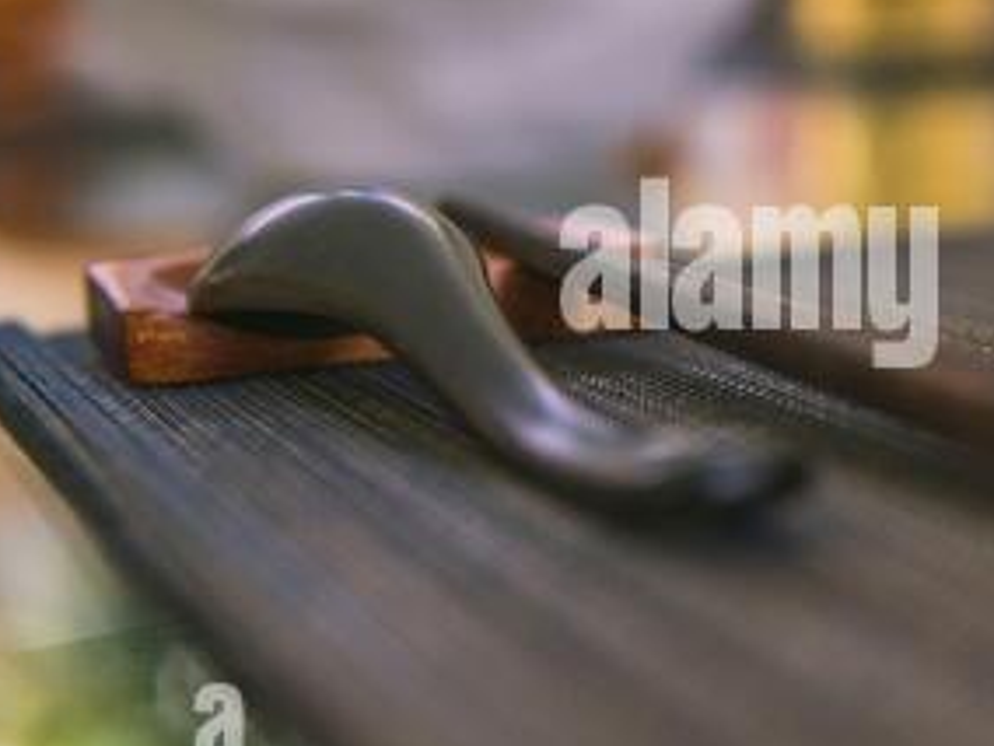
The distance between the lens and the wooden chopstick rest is 51cm.
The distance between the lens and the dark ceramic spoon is 47cm.
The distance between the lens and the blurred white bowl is 91cm.
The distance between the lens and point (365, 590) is 43cm.
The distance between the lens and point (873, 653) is 41cm.
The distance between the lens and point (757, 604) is 42cm.
